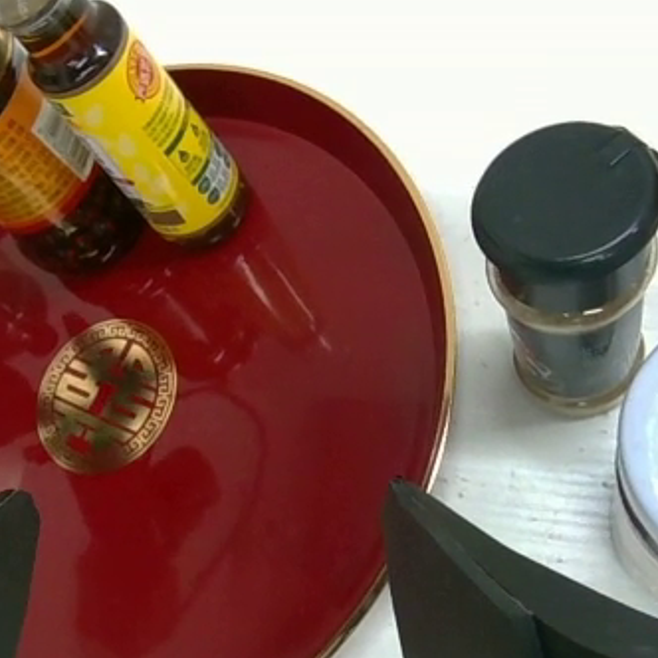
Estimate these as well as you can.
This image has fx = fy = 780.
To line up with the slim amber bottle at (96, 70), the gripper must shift left.
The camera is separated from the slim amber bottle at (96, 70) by 24.8cm.
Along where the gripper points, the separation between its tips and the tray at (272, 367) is 12.6cm.
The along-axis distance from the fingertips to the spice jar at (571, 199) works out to 6.3cm.
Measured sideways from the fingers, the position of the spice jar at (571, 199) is 8.0cm to the right.
